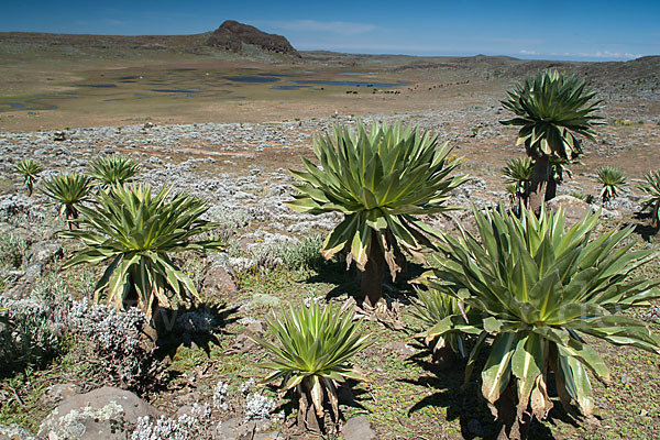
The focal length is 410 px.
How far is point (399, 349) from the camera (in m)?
4.430
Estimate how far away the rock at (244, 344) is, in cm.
448.2
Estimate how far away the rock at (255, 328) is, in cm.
474.2
